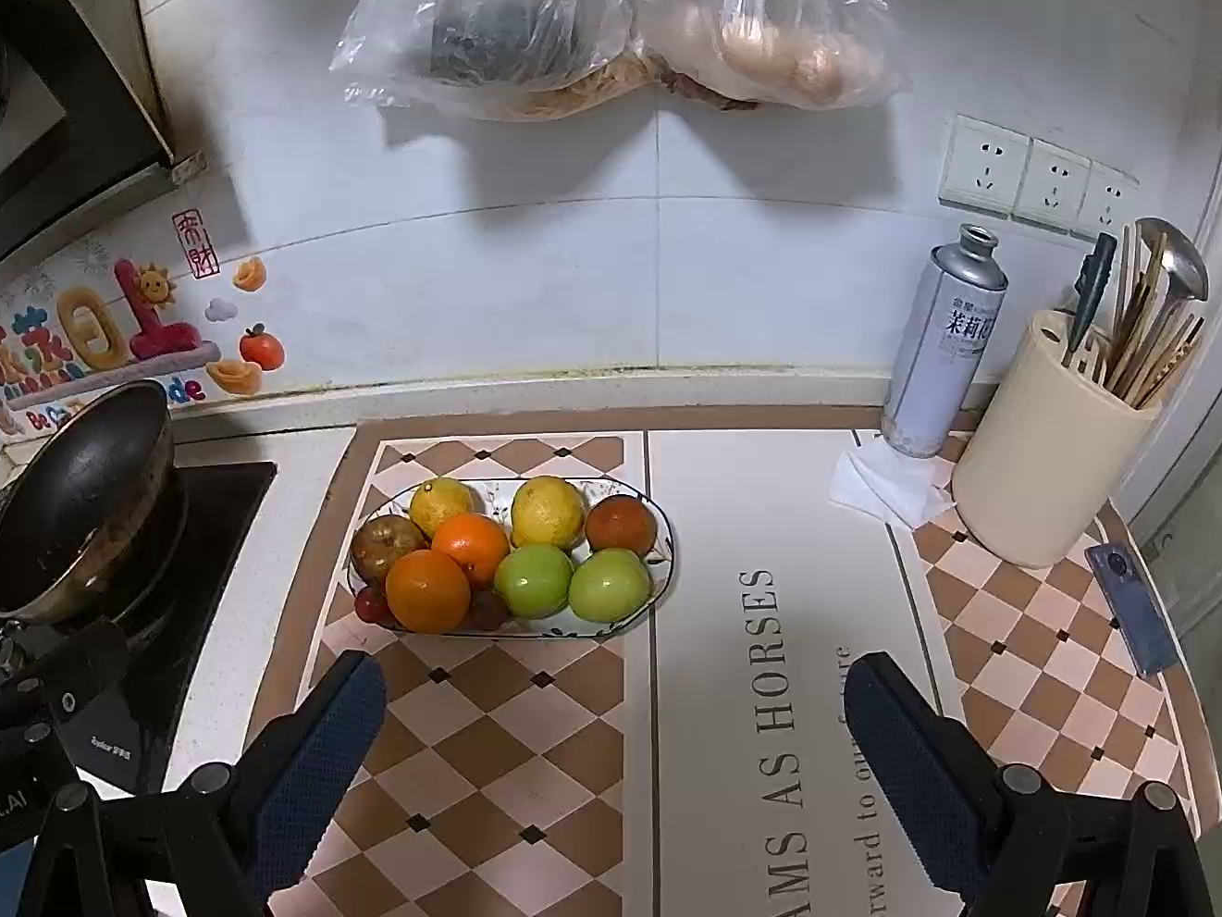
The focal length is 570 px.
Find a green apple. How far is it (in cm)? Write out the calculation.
Location: (532, 577)
Edge pixels: (494, 581), (570, 581)
Span in pixels = 570 − 494 = 76 px
Real span ≈ 5.7 cm
Distance from the camera = focal length × real span ÷ span in pixels = 570 × 5.7 ÷ 76 = 42.8 cm
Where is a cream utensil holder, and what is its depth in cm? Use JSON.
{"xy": [1045, 456], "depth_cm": 37.8}
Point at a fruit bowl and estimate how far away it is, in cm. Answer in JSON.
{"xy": [496, 494], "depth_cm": 51.9}
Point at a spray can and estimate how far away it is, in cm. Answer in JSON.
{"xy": [964, 285], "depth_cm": 40.5}
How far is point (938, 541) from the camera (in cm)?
48.2
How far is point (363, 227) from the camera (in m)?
0.457
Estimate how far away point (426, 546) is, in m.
0.453
